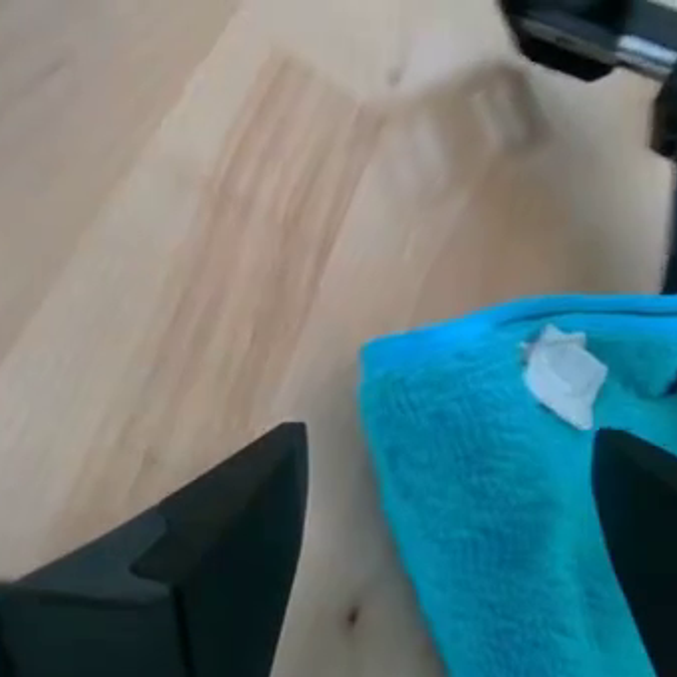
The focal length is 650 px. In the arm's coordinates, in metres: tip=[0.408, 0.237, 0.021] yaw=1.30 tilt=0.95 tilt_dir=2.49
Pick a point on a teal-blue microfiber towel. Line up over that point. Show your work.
Teal-blue microfiber towel: pixel (482, 460)
Spot straight below the gripper: (374, 514)
Gap right in the image ≈ 0.022 m
Gap up in the image ≈ 0.012 m
Image right, in the arm's axes = (cos(yaw), sin(yaw)) = (cos(1.30), sin(1.30)) = (0.267, 0.964)
Image up, in the arm's axes = (-sin(yaw), cos(yaw)) = (-0.964, 0.267)
Move = gap right * image right + gap up * image up = 0.022 * (0.267, 0.964) + 0.012 * (-0.964, 0.267) = (-0.006, 0.024) m
Target = tip + move = (0.408, 0.237) + (-0.006, 0.024) = (0.402, 0.261) m
Distance to move = sqrt((-0.006)^2 + 0.024^2) = 0.025 m
Lined up before the move (within 0.02 m)? 0.025 >= 0.02, so no
